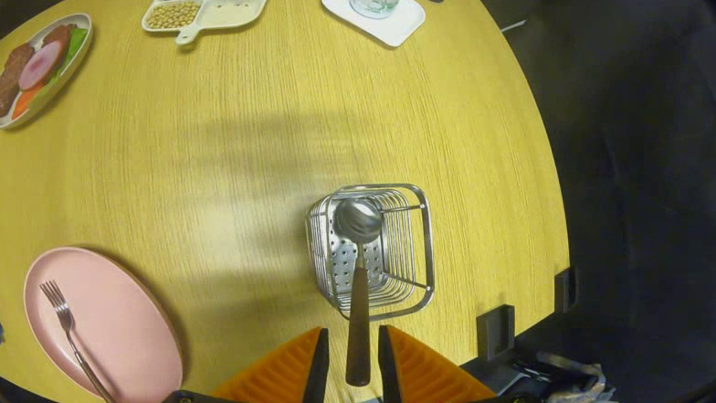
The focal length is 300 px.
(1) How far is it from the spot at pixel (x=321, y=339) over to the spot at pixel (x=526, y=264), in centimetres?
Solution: 39.5 centimetres
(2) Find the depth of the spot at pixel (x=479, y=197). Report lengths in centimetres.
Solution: 37.7 centimetres
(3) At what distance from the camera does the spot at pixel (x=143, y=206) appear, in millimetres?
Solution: 242 millimetres
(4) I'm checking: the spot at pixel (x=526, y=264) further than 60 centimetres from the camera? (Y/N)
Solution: N
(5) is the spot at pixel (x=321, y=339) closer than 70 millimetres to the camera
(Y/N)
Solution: N
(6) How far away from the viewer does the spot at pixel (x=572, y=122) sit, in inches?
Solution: 21.1 inches
